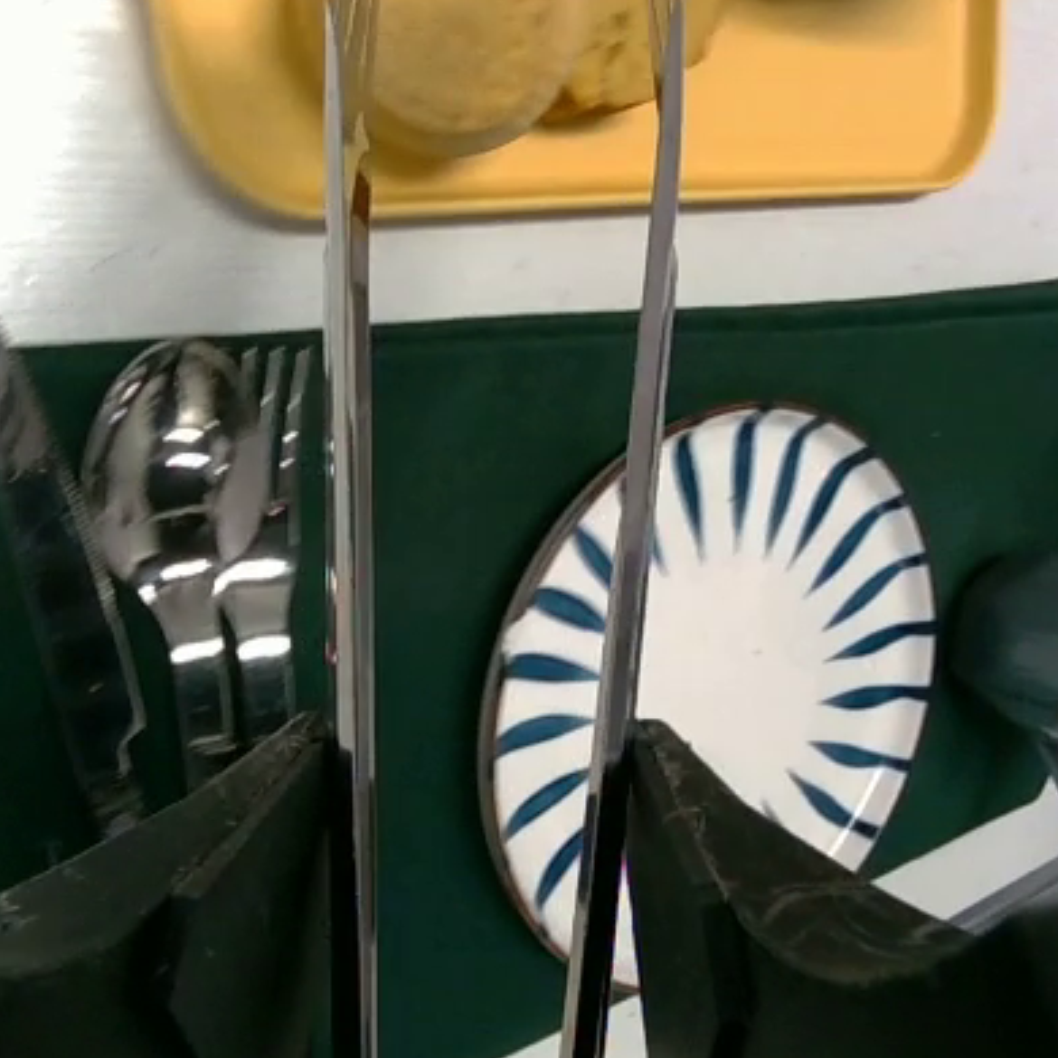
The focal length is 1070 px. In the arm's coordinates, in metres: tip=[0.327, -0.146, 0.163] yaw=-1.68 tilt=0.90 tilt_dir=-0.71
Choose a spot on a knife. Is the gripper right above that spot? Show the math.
Knife: pixel (66, 590)
Where the gripper would land: (185, 607)
Gap right in the picture ≈ -0.026 m
Gap up in the picture ≈ 0.006 m
Picture right, in the arm's axes = (cos(yaw), sin(yaw)) = (cos(-1.68), sin(-1.68)) = (-0.109, -0.994)
Picture up, in the arm's axes = (-sin(yaw), cos(yaw)) = (0.994, -0.109)
Move = gap right × picture right + gap up × picture up = -0.026 × (-0.109, -0.994) + 0.006 × (0.994, -0.109) = (0.009, 0.025) m
Goal = tip + move = (0.327, -0.146) + (0.009, 0.025) = (0.336, -0.121) m
Distance to move = √(0.009² + 0.025²) = 0.027 m
Lined up (within 0.02 m)? 0.027 ≥ 0.02, so no
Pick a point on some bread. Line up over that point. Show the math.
Bread: pixel (481, 39)
Where the gripper would land: (185, 607)
Gap right in the picture ≈ 0.061 m
Gap up in the picture ≈ 0.127 m
Picture right, in the arm's axes = (cos(yaw), sin(yaw)) = (cos(-1.68), sin(-1.68)) = (-0.109, -0.994)
Picture up, in the arm's axes = (-sin(yaw), cos(yaw)) = (0.994, -0.109)
Move = gap right × picture right + gap up × picture up = 0.061 × (-0.109, -0.994) + 0.127 × (0.994, -0.109) = (0.120, -0.074) m
Goal = tip + move = (0.327, -0.146) + (0.120, -0.074) = (0.447, -0.220) m
Distance to move = √(0.120² + (-0.074)²) = 0.141 m
Already lined up (within 0.02 m)? 0.141 ≥ 0.02, so no
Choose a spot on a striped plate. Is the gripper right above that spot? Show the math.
Striped plate: pixel (790, 630)
Where the gripper would land: (185, 607)
Gap right in the picture ≈ 0.217 m
Gap up in the picture ≈ -0.030 m
Picture right, in the arm's axes = (cos(yaw), sin(yaw)) = (cos(-1.68), sin(-1.68)) = (-0.109, -0.994)
Picture up, in the arm's axes = (-sin(yaw), cos(yaw)) = (0.994, -0.109)
Move = gap right × picture right + gap up × picture up = 0.217 × (-0.109, -0.994) + (-0.030) × (0.994, -0.109) = (-0.053, -0.212) m
Goal = tip + move = (0.327, -0.146) + (-0.053, -0.212) = (0.274, -0.358) m
Distance to move = √((-0.053)² + (-0.212)²) = 0.219 m
Lined up (within 0.02 m)? 0.219 ≥ 0.02, so no
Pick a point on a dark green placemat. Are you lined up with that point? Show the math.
Dark green placemat: pixel (977, 392)
Where the gripper would land: (185, 607)
Gap right in the picture ≈ 0.305 m
Gap up in the picture ≈ 0.056 m
Picture right, in the arm's axes = (cos(yaw), sin(yaw)) = (cos(-1.68), sin(-1.68)) = (-0.109, -0.994)
Picture up, in the arm's axes = (-sin(yaw), cos(yaw)) = (0.994, -0.109)
Move = gap right × picture right + gap up × picture up = 0.305 × (-0.109, -0.994) + 0.056 × (0.994, -0.109) = (0.022, -0.309) m
Goal = tip + move = (0.327, -0.146) + (0.022, -0.309) = (0.349, -0.455) m
Distance to move = √(0.022² + (-0.309)²) = 0.310 m
Lined up (within 0.02 m)? 0.310 ≥ 0.02, so no
